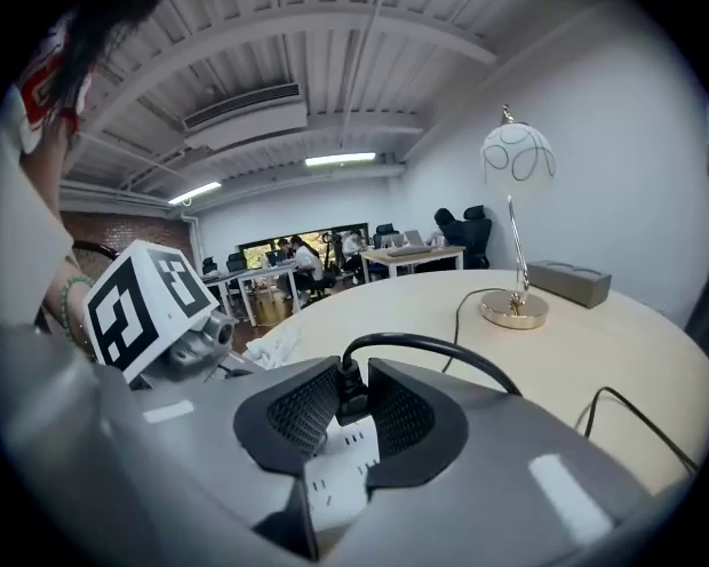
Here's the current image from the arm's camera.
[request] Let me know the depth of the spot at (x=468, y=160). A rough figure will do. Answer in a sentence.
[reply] It's 5 feet away.
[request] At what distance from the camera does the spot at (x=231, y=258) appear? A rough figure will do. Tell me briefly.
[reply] 11 feet from the camera.
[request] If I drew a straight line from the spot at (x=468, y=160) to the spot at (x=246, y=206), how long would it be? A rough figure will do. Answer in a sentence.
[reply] I get 13 feet.
